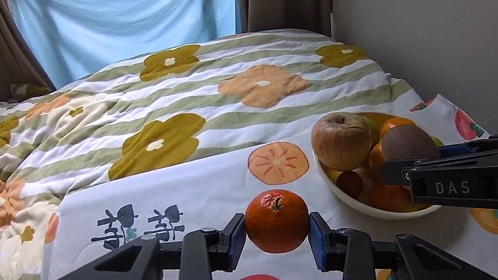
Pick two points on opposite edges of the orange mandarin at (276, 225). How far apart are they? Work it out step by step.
Actual span ≈ 3.4 cm
Edges: (276, 189), (276, 253)
Span in pixels = 253 - 189 = 64 px
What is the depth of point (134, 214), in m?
0.311
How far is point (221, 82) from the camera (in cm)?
90.9
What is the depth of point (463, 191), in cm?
10.3
